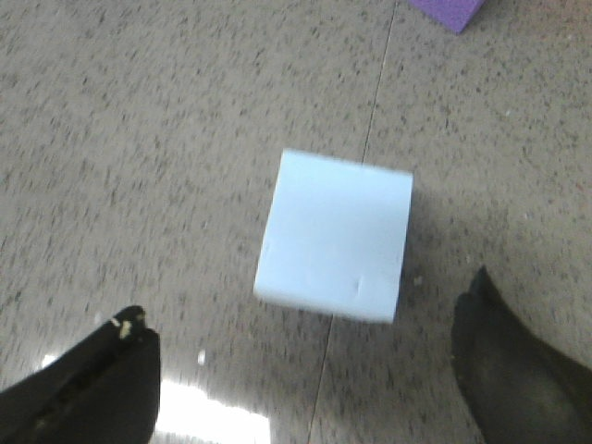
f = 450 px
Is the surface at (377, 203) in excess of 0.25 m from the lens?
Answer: No.
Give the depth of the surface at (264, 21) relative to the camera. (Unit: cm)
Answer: 28.9 cm.
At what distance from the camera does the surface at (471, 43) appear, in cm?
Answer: 28.6 cm.
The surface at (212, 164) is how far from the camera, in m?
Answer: 0.263 m.
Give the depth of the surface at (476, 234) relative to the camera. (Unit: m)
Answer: 0.254 m.
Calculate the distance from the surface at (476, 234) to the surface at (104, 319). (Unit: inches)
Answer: 8.1 in.
